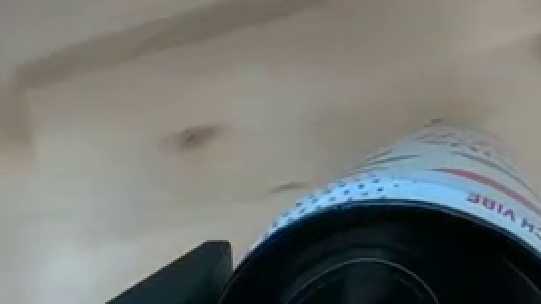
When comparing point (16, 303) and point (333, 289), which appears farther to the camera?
point (16, 303)

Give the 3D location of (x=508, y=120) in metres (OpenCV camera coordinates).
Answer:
(0.089, -0.012, 0.233)

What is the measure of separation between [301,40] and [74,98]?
9.7 centimetres

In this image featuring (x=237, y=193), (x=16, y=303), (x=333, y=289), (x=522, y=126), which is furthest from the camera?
(x=16, y=303)

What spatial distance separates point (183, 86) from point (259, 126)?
34 mm

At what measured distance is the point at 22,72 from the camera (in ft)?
0.930

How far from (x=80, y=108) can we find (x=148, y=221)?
0.054 meters

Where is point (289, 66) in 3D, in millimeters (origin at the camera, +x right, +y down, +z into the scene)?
(8, -33, 253)

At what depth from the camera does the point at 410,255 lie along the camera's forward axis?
82mm

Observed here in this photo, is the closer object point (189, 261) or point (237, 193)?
point (189, 261)

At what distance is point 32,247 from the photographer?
291mm

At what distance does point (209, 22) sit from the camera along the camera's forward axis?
10.20 inches

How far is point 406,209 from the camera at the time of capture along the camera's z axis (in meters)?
0.082

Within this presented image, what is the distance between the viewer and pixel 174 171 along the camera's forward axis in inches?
10.63

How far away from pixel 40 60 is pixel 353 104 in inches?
5.10

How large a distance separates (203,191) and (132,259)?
0.044 m

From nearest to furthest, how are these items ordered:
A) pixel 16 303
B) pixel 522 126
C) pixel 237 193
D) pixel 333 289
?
pixel 333 289 → pixel 522 126 → pixel 237 193 → pixel 16 303

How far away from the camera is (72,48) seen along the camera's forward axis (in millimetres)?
276

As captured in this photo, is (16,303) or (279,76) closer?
(279,76)

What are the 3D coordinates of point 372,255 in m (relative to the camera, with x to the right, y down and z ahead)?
(0.013, 0.013, 0.083)

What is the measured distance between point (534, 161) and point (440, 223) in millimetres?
169

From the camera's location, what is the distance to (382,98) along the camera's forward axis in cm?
24.5

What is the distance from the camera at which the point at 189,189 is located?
0.883ft
